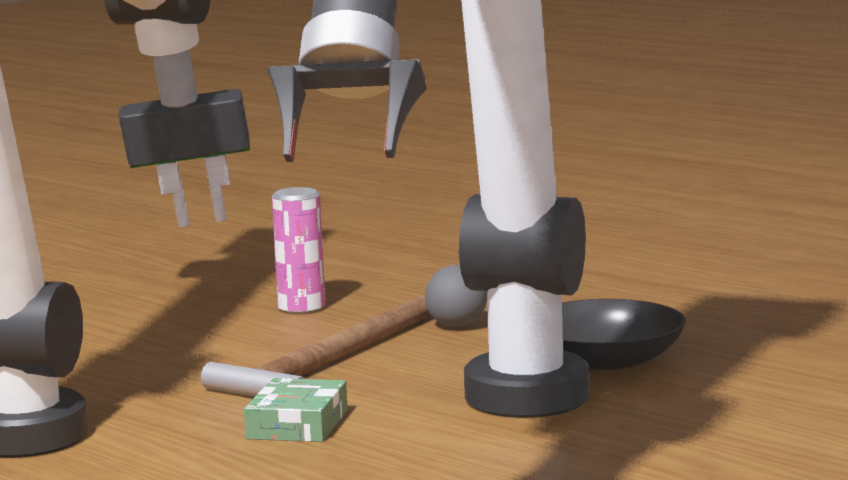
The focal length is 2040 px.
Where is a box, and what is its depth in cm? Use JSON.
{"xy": [296, 410], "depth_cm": 183.0}
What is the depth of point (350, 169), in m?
3.035
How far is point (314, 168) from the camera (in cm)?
305.2
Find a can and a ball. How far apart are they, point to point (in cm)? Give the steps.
Can: pixel (298, 250), depth ≈ 223.5 cm
Ball: pixel (453, 299), depth ≈ 214.3 cm
Offset in the image plane ≈ 17.6 cm
Depth offset = 223.5 − 214.3 = 9.2 cm
Straight-line distance = √(offset in the image plane² + depth offset²) = √(17.6² + 9.2²) = 19.9 cm
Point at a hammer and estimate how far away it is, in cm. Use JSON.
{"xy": [313, 352], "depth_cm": 203.3}
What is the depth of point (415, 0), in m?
5.077
